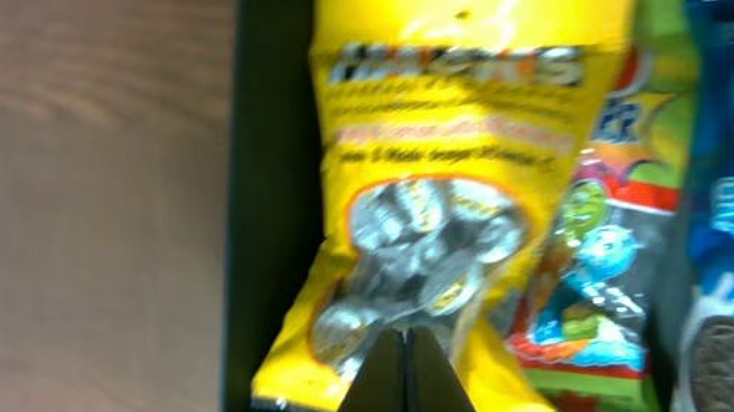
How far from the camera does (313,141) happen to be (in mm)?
189

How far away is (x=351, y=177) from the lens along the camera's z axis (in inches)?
6.57

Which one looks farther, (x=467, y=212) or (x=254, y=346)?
(x=254, y=346)

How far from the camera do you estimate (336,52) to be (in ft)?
0.57

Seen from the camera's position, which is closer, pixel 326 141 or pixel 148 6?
pixel 326 141

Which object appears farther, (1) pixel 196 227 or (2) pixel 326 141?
(1) pixel 196 227

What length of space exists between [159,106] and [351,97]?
6.22 inches

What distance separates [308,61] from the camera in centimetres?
17.8

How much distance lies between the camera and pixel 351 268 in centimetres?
17.0

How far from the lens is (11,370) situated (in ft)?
1.21

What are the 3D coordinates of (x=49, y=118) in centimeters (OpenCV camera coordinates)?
(-20.4, -5.7, 31.8)

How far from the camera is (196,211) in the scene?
272 mm

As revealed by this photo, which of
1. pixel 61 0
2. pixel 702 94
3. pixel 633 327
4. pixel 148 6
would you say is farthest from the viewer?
pixel 61 0

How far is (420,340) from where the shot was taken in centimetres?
8.5

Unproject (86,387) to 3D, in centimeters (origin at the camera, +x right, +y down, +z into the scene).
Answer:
(-18.6, 12.1, 33.2)

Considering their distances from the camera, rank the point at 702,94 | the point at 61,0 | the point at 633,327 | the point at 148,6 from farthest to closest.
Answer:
the point at 61,0
the point at 148,6
the point at 633,327
the point at 702,94

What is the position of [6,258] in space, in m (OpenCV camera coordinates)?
(-0.255, 0.037, 0.355)

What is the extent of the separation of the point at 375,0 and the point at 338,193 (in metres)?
0.07

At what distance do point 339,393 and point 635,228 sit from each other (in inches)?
4.60

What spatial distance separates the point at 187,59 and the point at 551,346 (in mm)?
229

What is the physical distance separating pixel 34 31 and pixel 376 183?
0.28 metres

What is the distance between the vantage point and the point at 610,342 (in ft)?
0.54

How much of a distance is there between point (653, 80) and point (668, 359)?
97 mm
